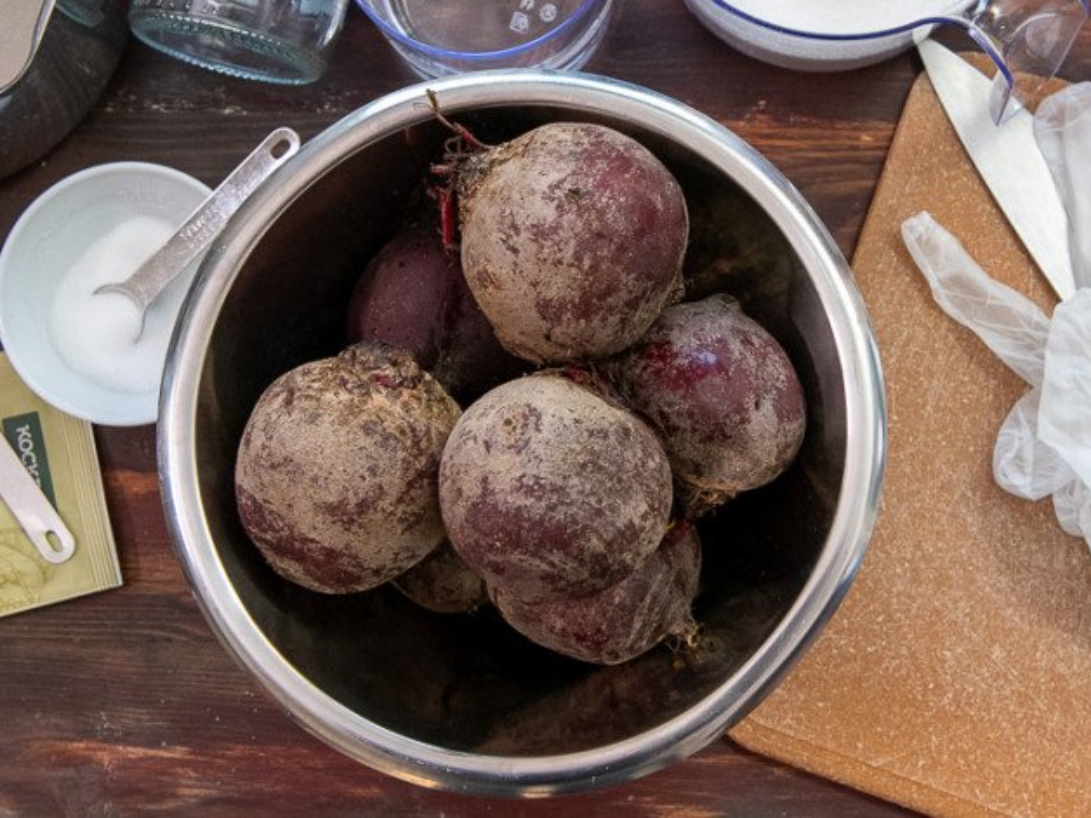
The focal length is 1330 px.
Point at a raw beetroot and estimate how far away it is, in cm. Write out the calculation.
Position in the image: (344, 469)
Endpoints: (306, 587), (386, 346)
Apparent size = √((386 - 306)² + (587 - 346)²) = 254 px
Physical size ≈ 7.3 cm
Depth = focal length × physical size / apparent size = 1330 × 7.3 / 254 = 38.2 cm
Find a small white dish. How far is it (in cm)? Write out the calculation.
Position in the image: (56, 256)
Endpoints: (46, 402), (117, 162)
Apparent size = √((117 - 46)² + (402 - 162)²) = 250 px
Physical size ≈ 9.9 cm
Depth = focal length × physical size / apparent size = 1330 × 9.9 / 250 = 52.7 cm
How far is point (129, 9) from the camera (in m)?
0.53
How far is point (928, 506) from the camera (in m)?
0.52
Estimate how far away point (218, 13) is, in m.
0.51
